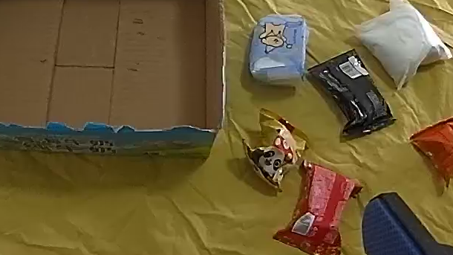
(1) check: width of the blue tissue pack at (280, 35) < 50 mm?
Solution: Nope
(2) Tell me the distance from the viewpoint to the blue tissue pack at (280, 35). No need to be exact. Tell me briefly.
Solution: About 580 mm.
